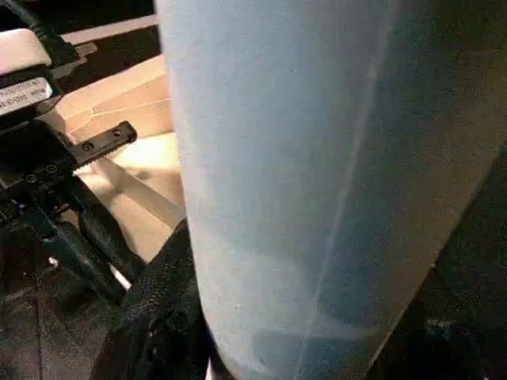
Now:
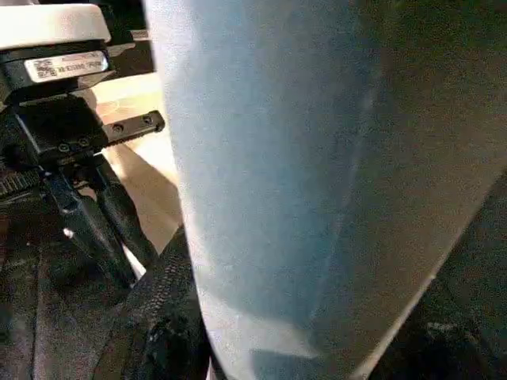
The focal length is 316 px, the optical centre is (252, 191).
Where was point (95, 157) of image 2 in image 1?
[69, 181]
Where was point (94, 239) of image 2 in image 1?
[79, 264]
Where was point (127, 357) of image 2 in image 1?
on the gripper
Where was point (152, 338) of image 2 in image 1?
on the gripper
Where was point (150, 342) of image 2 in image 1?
on the gripper
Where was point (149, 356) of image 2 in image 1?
on the gripper
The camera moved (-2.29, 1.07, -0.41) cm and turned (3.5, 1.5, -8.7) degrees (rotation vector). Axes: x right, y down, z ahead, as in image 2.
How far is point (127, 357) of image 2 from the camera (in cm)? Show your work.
In image 1: it moves with the camera, so can't triangulate
Estimated depth ≈ 6.1 cm
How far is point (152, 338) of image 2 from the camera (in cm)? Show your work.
In image 1: it moves with the camera, so can't triangulate
Estimated depth ≈ 6.4 cm
